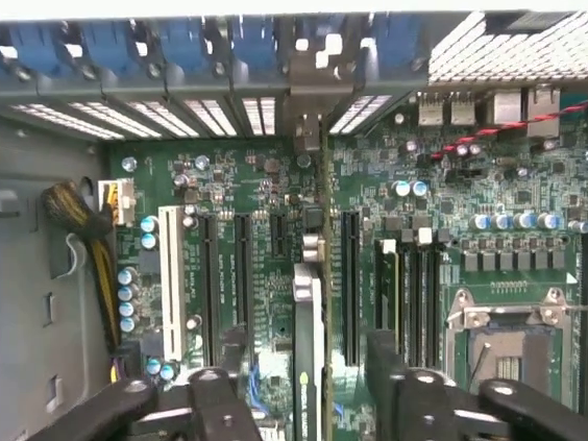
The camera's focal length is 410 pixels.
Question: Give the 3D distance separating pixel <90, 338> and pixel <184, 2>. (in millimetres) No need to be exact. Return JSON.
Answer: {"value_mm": 191}

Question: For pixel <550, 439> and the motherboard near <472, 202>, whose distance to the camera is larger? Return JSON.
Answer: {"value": "motherboard near <472, 202>"}

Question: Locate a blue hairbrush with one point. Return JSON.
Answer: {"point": null}

